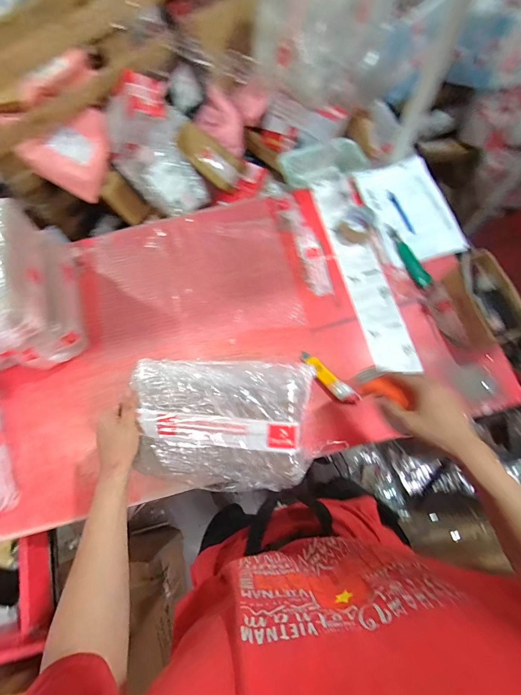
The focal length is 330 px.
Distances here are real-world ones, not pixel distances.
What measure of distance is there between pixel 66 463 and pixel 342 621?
2.342ft

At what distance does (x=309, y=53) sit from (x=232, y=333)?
928 millimetres

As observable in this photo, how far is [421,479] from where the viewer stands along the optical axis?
1.551 metres

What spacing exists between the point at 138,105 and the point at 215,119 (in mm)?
313

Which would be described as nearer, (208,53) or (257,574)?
(257,574)

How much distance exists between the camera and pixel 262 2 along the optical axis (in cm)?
99.5

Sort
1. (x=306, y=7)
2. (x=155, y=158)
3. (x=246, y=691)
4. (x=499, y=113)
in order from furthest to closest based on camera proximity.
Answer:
(x=499, y=113) > (x=155, y=158) > (x=306, y=7) > (x=246, y=691)

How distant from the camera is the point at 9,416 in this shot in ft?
2.497

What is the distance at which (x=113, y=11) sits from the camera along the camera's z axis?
1.132 meters

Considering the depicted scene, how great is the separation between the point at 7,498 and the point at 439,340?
101.6 cm

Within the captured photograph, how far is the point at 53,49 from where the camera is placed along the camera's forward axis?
3.652 ft

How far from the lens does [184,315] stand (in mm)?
844

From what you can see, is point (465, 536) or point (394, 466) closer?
point (465, 536)

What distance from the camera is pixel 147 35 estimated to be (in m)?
1.193

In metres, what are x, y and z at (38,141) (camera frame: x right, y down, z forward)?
(-0.861, -0.798, 1.272)

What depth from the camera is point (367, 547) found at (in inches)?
13.78

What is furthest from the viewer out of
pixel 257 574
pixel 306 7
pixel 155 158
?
pixel 155 158

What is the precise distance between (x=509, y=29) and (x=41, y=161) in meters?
1.831

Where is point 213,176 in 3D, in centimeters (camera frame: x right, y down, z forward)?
(-17.9, -65.0, 125.0)

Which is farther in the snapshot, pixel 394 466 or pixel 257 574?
pixel 394 466

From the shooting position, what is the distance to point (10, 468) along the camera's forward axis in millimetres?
695

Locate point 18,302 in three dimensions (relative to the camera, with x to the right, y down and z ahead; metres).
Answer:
(-0.444, -0.082, 0.601)

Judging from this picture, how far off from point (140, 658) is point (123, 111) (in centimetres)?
165.8
